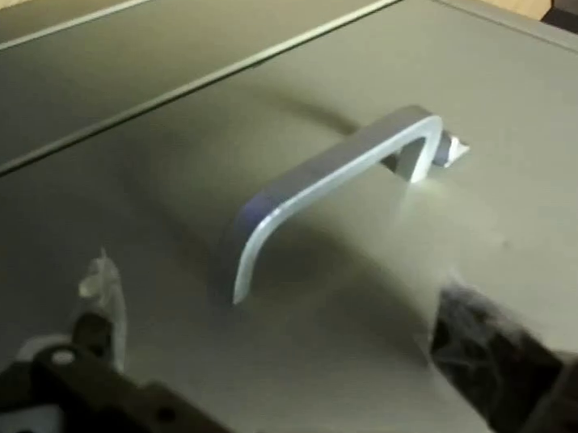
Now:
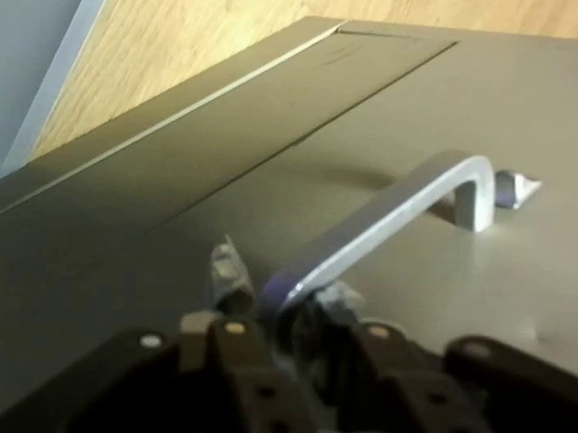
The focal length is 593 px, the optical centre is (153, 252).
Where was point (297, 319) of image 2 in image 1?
moved
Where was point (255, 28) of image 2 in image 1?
out of view
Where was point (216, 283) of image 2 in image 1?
moved
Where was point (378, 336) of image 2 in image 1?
on the gripper
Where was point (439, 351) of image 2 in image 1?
moved
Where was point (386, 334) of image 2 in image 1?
on the gripper
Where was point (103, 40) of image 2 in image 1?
out of view
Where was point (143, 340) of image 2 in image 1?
on the gripper
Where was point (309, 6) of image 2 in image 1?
out of view
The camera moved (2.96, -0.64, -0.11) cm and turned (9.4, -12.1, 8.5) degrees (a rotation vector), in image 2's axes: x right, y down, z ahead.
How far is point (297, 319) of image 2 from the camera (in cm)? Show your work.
Match in image 1: it moved, so can't triangulate
Estimated depth ≈ 15.4 cm
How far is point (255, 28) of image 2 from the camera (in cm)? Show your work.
Match in image 1: out of view, so can't triangulate
Estimated depth ≈ 41.0 cm
